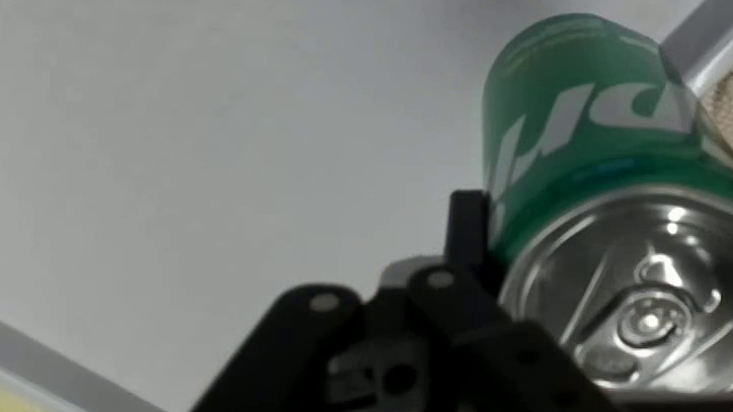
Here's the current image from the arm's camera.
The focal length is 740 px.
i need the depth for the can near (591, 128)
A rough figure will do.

14 centimetres from the camera.

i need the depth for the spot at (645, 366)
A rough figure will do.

14 centimetres from the camera.

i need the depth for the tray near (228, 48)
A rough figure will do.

29 centimetres from the camera.

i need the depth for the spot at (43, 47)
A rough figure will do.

30 centimetres from the camera.

